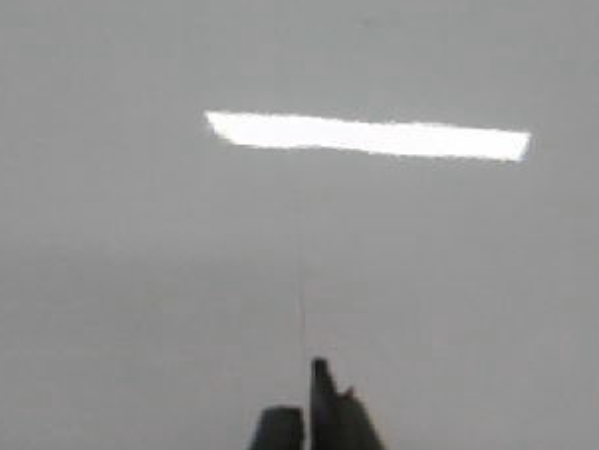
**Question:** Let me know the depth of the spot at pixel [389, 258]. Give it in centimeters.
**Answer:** 32.4 centimeters

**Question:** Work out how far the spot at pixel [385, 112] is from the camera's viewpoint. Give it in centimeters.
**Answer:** 32.3 centimeters

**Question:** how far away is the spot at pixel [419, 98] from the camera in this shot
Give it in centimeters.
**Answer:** 32.3 centimeters

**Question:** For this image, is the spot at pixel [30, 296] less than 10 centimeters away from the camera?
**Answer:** no

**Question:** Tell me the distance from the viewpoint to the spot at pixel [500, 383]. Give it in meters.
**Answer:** 0.327 meters

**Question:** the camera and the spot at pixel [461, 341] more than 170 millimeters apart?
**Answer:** yes

